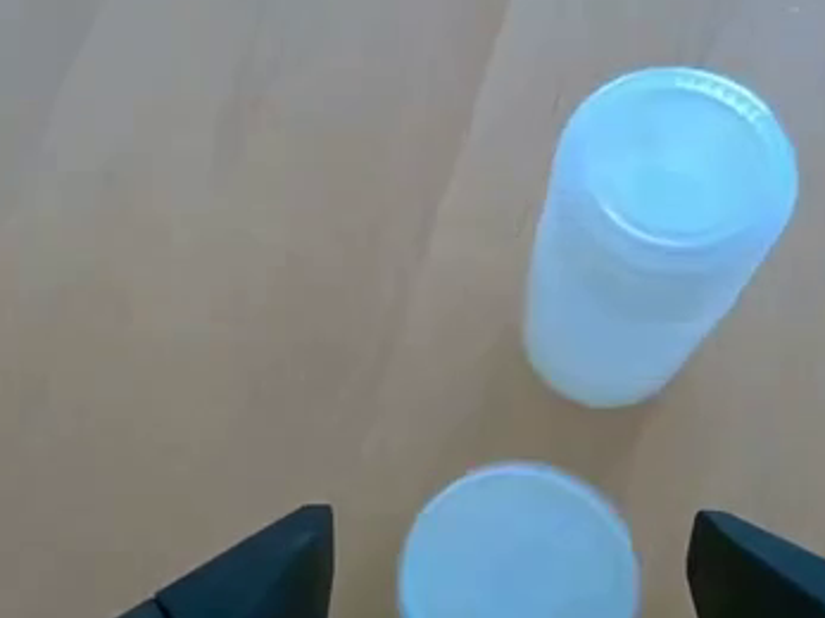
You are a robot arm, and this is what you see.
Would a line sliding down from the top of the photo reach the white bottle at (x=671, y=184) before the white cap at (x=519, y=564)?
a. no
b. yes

b.

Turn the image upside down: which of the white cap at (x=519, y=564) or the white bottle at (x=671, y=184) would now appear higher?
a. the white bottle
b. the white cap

b.

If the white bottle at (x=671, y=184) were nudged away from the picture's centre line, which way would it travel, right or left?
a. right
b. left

a.

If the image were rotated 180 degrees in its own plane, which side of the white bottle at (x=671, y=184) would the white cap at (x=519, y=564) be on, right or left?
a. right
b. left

a.

